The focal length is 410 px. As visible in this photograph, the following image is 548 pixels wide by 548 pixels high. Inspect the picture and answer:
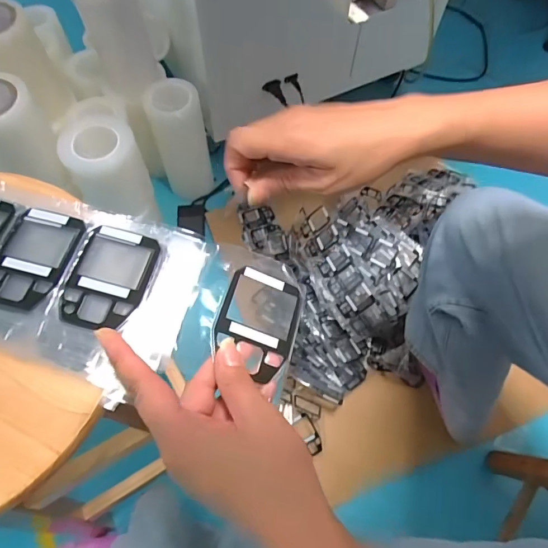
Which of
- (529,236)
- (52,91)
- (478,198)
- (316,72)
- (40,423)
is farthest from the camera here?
(316,72)

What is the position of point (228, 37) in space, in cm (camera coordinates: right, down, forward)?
(-9.3, -48.3, 84.9)

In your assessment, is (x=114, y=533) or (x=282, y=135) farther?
(x=114, y=533)

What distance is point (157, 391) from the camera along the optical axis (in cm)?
23.3

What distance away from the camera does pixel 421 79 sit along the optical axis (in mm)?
1248

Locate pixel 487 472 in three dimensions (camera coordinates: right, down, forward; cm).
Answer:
(42.5, 39.6, 82.7)

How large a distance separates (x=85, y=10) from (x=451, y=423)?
1018 mm

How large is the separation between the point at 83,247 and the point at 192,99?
671 millimetres

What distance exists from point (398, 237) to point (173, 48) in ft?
2.368

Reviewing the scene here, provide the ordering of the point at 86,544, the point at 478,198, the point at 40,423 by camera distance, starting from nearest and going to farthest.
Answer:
the point at 40,423 < the point at 478,198 < the point at 86,544

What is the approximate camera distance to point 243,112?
1037 millimetres

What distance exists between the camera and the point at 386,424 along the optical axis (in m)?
0.856

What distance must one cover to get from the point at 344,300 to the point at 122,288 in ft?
2.040

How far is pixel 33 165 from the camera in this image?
2.536 feet

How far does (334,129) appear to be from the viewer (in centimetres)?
28.5

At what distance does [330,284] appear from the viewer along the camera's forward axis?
35.05 inches

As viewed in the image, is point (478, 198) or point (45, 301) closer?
point (45, 301)

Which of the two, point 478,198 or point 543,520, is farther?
point 543,520

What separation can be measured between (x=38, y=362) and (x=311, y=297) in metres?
0.664

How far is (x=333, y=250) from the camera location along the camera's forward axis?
0.905m

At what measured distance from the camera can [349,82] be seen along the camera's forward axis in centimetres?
107.1

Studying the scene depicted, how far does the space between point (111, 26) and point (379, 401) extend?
917mm

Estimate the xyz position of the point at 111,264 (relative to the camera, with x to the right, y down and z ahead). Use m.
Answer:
(-0.120, -0.007, 0.307)
